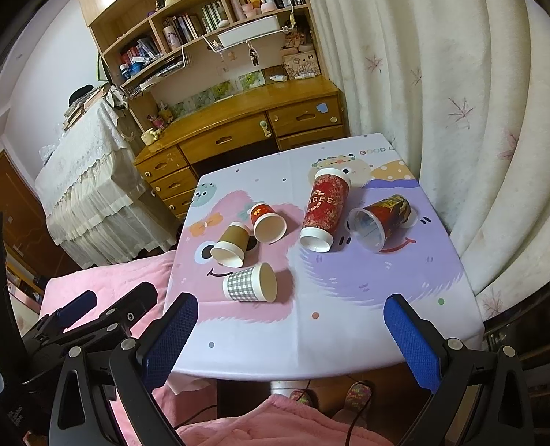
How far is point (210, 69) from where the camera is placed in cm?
140.5

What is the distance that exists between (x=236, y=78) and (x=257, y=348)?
1769 millimetres

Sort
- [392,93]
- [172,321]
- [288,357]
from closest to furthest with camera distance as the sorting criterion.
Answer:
[172,321]
[288,357]
[392,93]

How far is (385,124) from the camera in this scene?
67.6 cm

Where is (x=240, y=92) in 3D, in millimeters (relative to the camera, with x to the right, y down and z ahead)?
(-285, -1021, 1537)

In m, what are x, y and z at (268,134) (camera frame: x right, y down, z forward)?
(-0.039, -0.491, 1.180)

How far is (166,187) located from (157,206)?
295mm

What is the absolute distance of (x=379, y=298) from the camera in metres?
0.377

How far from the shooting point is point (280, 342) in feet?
1.255

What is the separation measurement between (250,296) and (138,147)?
64.87 inches

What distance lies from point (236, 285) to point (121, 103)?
164.7cm

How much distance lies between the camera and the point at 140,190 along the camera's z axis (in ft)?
4.997

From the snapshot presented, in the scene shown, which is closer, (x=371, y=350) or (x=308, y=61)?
(x=371, y=350)

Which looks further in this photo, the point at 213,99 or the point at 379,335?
the point at 213,99

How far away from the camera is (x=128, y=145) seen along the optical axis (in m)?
1.364

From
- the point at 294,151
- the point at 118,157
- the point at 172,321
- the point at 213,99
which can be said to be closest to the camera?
the point at 172,321

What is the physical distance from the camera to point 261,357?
0.372 meters

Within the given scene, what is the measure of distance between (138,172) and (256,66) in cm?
120.2

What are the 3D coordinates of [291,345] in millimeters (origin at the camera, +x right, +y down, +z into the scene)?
(27, 227, 373)

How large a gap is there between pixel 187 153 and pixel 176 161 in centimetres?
11.1

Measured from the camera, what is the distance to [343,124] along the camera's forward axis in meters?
1.098

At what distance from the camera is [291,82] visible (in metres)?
1.331

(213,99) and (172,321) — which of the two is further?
(213,99)
